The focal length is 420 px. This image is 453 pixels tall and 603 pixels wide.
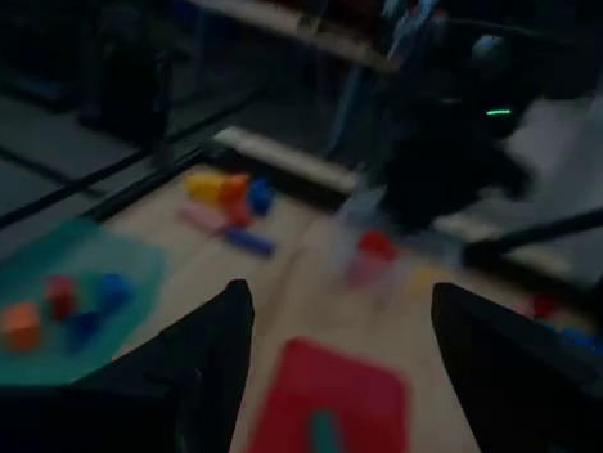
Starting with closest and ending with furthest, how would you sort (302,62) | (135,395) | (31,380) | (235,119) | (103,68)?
(135,395)
(31,380)
(103,68)
(235,119)
(302,62)

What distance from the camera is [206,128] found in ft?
9.670

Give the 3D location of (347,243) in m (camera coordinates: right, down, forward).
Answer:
(0.067, 0.025, 0.601)

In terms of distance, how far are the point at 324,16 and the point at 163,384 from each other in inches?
141.01

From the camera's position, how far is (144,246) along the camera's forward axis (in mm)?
458

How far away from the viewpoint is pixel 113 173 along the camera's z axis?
7.343 feet

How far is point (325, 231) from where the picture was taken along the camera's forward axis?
690mm

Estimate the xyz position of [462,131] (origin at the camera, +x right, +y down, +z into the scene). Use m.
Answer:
(0.127, -0.074, 0.325)

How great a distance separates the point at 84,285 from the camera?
473 mm

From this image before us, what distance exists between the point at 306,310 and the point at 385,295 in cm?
12.7

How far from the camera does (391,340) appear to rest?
1.714ft

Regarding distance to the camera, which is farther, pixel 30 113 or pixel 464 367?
pixel 30 113

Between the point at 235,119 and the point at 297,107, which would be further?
the point at 297,107

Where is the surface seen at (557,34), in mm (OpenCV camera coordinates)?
(176, -132, 282)

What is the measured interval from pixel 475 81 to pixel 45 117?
281.6 centimetres

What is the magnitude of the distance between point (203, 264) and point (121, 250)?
0.382ft

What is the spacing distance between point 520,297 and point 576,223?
0.145m

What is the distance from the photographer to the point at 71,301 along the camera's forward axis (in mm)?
433

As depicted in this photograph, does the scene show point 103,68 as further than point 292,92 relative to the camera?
No

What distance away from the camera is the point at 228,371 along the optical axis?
0.082m

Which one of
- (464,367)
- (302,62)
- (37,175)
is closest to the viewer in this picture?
(464,367)

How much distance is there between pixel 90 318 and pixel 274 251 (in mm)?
262

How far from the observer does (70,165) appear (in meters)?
2.195
